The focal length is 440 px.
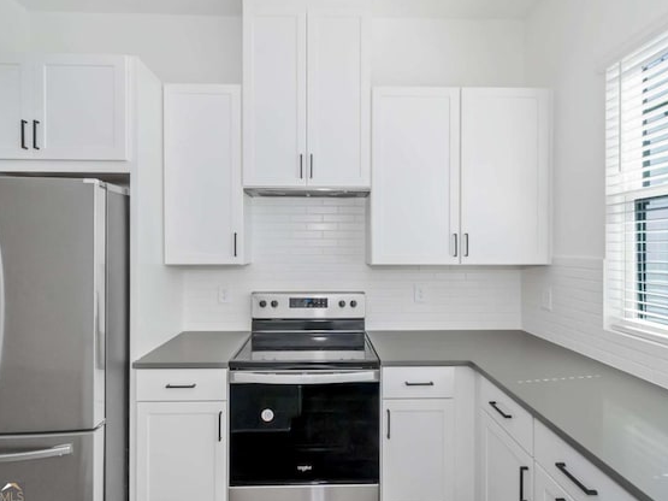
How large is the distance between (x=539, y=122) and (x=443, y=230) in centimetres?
80

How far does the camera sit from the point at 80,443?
1757mm

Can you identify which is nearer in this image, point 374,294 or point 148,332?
point 148,332

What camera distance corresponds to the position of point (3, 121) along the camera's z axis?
196cm

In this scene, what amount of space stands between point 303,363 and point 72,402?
96cm

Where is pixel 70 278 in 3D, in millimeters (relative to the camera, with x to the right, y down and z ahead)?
(-1058, 113, 1746)

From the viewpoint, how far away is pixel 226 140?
235 cm

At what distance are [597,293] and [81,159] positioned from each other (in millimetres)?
2447

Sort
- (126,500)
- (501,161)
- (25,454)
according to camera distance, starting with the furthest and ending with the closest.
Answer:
(501,161) → (126,500) → (25,454)

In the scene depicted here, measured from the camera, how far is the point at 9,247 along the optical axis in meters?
1.71

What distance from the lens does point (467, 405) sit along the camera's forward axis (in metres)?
2.08

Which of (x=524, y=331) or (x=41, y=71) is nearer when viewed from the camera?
(x=41, y=71)

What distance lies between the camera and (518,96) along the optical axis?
7.92ft

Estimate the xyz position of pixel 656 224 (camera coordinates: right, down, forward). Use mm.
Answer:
(1292, -104, 1745)

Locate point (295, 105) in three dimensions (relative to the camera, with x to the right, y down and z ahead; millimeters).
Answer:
(-206, -778, 2335)

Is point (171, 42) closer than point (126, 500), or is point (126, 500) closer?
point (126, 500)

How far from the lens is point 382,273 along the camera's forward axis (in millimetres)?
2762

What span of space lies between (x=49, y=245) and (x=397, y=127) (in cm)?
175

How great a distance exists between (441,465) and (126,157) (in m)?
2.05

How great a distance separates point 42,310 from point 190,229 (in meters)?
0.82

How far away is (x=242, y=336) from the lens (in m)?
2.57

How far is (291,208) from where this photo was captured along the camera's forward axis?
272 centimetres

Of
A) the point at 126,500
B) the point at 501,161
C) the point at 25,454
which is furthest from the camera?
the point at 501,161
